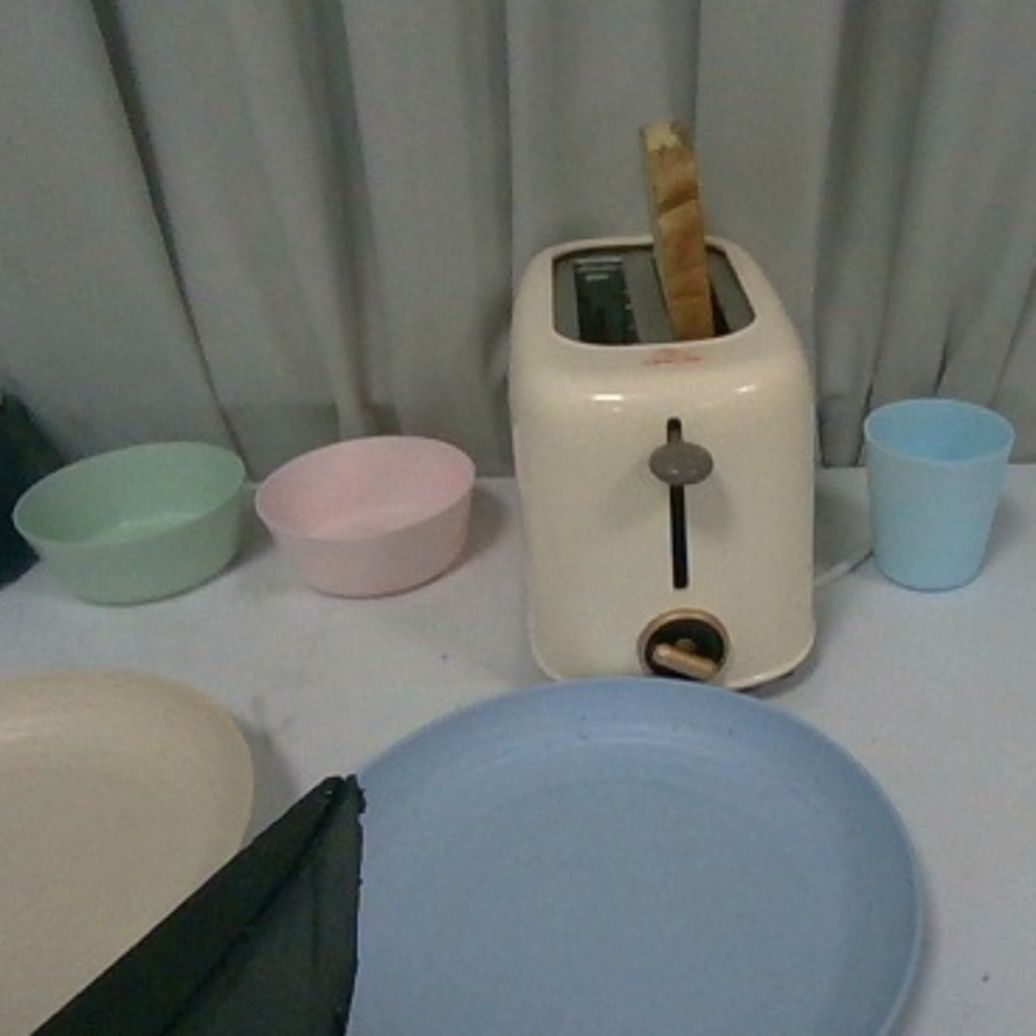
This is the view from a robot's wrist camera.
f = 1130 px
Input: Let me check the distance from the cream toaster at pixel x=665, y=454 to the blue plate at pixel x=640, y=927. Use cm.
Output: approximately 17.6 centimetres
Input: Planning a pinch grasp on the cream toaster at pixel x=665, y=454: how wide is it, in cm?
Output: approximately 12.6 centimetres
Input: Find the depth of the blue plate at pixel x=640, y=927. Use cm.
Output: approximately 40.3 centimetres
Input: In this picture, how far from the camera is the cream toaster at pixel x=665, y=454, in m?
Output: approximately 0.436 metres
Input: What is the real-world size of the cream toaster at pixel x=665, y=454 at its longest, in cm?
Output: approximately 17.9 centimetres
